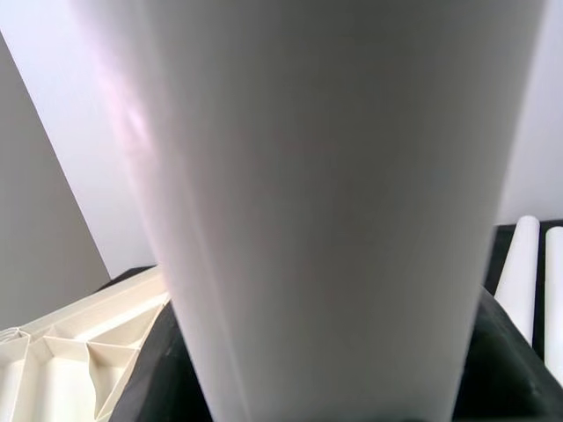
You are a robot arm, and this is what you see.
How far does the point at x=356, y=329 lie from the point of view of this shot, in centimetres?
About 5.4cm.
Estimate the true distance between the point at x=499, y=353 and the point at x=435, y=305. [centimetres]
About 2.0cm.
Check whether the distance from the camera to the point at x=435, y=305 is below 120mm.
Yes.
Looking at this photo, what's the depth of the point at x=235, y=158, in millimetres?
About 43mm.
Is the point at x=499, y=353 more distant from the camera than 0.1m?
No.
